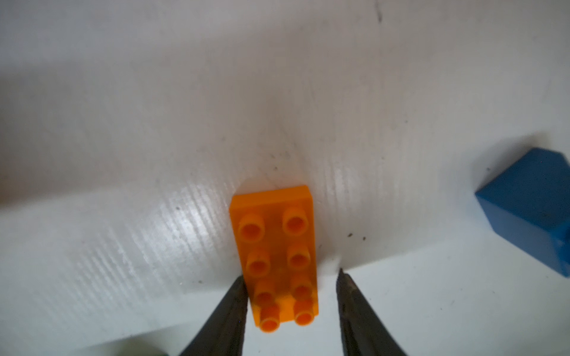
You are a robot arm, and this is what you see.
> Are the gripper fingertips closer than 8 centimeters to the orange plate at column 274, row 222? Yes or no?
yes
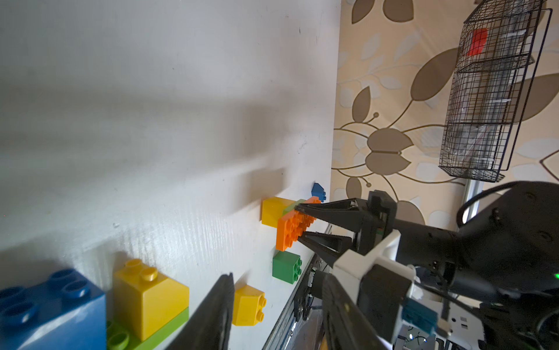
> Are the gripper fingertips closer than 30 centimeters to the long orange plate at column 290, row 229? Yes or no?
yes
